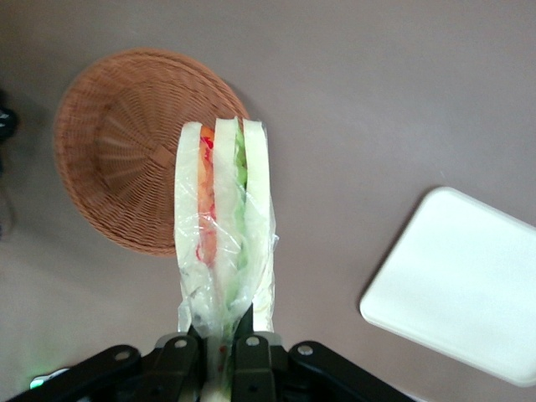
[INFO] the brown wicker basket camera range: 49 cm
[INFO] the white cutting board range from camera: 56 cm
